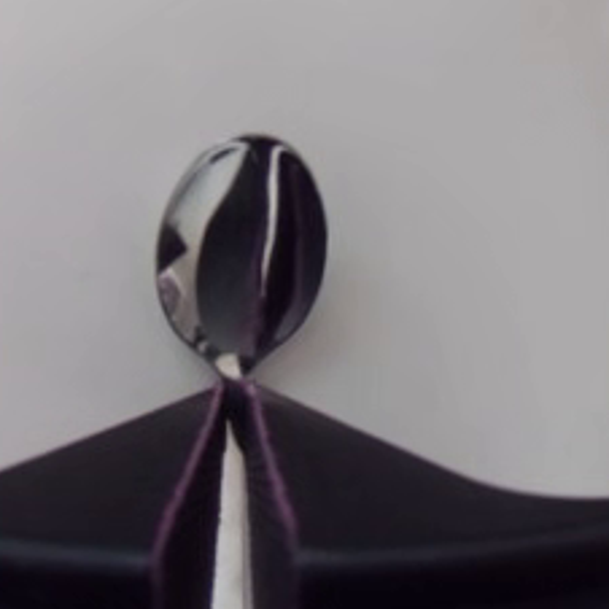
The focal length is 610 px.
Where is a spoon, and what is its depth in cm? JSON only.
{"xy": [241, 249], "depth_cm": 9.9}
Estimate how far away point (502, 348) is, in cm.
13.1
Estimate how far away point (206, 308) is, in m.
0.102
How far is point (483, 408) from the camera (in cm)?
13.3
